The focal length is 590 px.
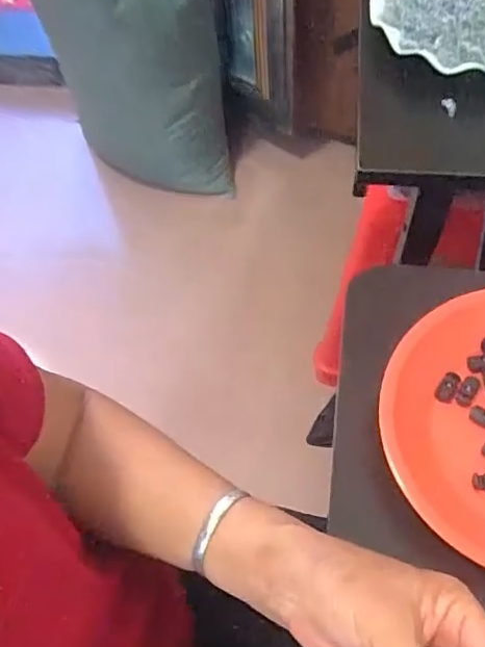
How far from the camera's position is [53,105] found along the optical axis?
1.851 meters

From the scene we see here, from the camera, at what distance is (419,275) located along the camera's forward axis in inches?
16.91

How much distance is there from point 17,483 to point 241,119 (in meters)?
1.571

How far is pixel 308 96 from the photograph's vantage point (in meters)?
1.623

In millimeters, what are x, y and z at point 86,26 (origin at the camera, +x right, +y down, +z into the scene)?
(-310, -585, 1343)

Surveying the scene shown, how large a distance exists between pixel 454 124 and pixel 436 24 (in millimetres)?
93

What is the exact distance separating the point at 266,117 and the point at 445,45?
3.945ft

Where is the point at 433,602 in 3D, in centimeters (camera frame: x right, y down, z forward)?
(9.2, 13.6, 25.9)

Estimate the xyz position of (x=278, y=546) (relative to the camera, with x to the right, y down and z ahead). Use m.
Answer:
(0.020, 0.121, 0.297)

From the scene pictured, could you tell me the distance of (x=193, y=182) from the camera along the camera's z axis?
1660 mm

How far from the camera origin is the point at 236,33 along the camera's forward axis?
1556 mm

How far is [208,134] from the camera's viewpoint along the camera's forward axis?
5.223ft

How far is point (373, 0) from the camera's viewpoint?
0.598 m

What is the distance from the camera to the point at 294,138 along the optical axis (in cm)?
172.6

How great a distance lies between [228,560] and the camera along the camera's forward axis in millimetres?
316
